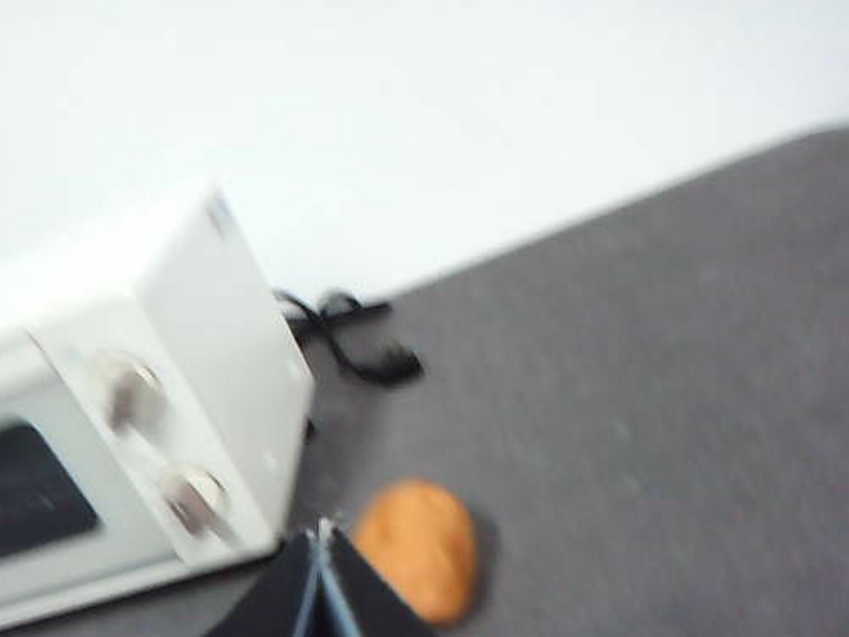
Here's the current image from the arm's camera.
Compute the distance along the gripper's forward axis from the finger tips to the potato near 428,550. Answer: About 8.1 inches.
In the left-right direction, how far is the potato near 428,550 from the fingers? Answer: Right by 2.0 inches.
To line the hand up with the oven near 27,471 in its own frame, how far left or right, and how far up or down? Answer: Left by 6.9 inches and down by 5.1 inches.
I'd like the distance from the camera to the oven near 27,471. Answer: About 17.7 inches.
